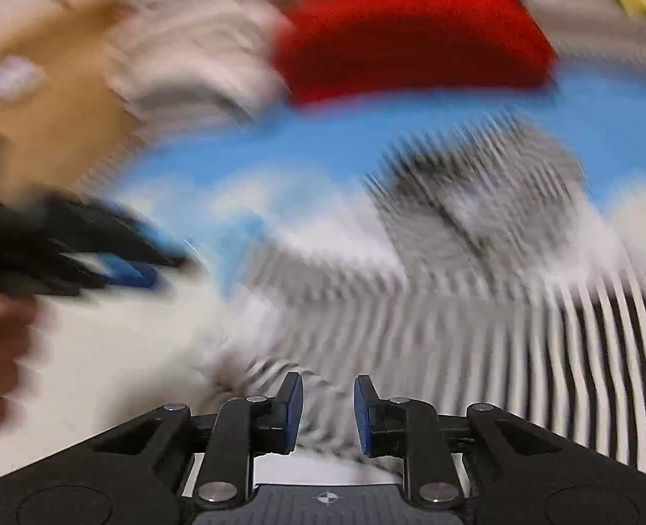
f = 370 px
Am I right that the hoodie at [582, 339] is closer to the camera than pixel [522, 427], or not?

no

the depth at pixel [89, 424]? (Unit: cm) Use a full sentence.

Pixel [89, 424] lies at roughly 30.7 cm from the camera.

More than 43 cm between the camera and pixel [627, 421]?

no

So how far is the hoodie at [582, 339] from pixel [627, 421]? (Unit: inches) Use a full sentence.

The estimated distance from pixel [627, 421] to the hoodie at [582, 339] is 3.0 in.

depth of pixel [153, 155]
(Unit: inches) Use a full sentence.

The depth of pixel [153, 155] is 36.8 in.

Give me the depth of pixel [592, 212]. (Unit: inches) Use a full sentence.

Seen from the camera, pixel [592, 212] lies at a depth of 11.2 in.

